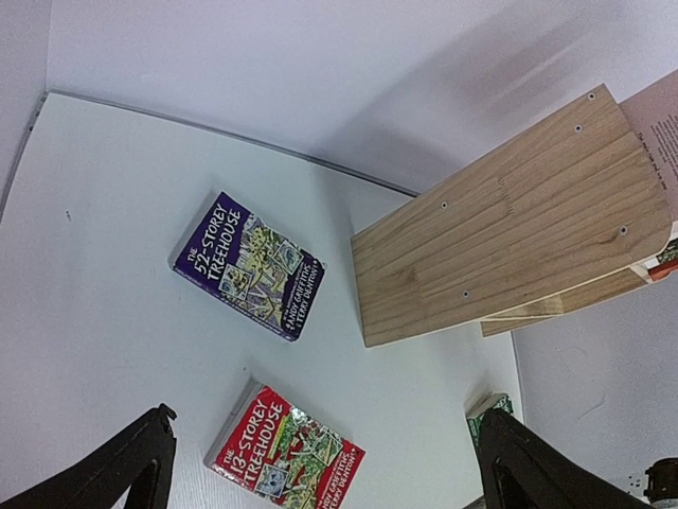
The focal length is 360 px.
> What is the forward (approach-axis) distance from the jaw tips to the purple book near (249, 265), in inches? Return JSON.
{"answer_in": 14.4}
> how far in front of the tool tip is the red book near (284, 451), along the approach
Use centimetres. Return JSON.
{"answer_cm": 19.9}
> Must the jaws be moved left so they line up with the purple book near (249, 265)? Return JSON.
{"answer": true}
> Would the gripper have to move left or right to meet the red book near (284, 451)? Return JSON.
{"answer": "left"}
